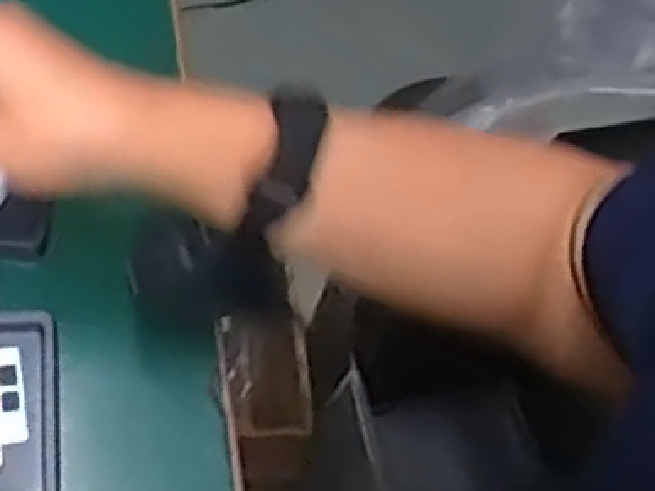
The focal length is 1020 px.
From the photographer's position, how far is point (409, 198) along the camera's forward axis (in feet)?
1.451

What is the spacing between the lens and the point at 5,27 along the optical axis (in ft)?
1.273

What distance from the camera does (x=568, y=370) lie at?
0.476m

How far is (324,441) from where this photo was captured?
0.898 m

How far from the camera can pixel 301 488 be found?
91.5 cm

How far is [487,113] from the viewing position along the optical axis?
906 mm

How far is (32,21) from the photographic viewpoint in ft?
1.319

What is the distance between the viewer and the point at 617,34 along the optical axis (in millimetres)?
928

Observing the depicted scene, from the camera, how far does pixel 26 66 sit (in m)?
0.384
